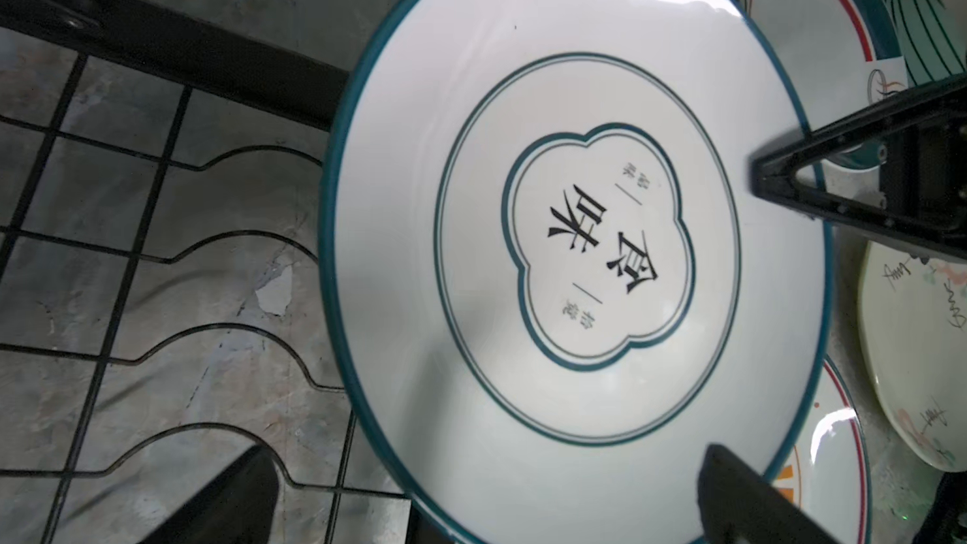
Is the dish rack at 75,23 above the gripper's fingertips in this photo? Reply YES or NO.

YES

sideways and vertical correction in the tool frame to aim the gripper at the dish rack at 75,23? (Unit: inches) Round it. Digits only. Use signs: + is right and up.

(-5, 3)

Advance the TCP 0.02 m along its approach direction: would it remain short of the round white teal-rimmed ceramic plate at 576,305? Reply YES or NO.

YES

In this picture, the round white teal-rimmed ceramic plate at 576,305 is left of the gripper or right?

right

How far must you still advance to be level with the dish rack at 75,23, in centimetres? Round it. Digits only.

9

